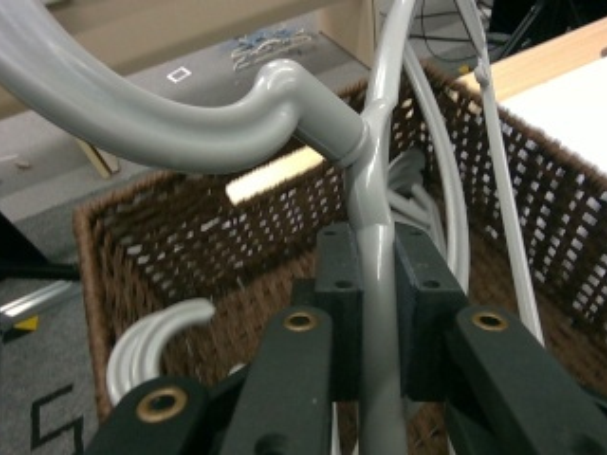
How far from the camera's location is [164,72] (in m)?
2.029

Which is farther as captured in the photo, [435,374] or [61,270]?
[61,270]

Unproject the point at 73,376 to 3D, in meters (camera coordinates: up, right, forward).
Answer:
(-0.390, -0.601, 1.122)

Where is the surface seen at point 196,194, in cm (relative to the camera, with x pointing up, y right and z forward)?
(2.3, -7.3, 28.8)

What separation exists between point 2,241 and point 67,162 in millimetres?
662

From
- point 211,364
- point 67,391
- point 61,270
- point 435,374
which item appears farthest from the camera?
point 61,270

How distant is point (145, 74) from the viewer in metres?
2.042

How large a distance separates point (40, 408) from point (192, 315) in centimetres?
113.1

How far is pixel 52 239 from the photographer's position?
4.762 ft

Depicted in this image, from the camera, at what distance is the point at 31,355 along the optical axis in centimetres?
117.6

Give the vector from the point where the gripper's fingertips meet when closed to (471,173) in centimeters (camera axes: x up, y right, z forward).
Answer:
(4.8, 10.8, 19.0)

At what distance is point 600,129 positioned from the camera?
38.0 cm

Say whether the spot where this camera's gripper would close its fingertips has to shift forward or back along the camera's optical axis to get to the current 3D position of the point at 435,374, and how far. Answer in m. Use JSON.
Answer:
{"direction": "back", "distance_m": 0.034}

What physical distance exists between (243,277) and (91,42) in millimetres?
1216

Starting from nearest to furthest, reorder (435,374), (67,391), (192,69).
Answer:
1. (435,374)
2. (67,391)
3. (192,69)

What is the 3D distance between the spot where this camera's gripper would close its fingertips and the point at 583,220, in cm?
18.1

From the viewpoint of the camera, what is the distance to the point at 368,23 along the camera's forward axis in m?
1.574

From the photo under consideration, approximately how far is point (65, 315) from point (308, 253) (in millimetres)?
1162

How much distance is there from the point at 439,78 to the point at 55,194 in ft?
5.478

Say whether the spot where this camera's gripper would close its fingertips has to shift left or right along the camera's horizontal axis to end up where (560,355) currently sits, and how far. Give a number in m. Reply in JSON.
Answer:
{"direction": "right", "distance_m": 0.148}

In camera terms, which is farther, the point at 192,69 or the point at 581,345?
the point at 192,69

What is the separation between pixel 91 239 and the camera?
24.9cm

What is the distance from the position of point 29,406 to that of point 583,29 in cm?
139.5

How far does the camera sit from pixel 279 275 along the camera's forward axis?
34.1 centimetres

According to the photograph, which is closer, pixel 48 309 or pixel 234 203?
pixel 234 203

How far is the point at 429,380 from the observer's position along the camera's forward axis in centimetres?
7.9

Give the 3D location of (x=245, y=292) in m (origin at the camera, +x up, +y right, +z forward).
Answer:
(-0.053, -0.046, 0.336)
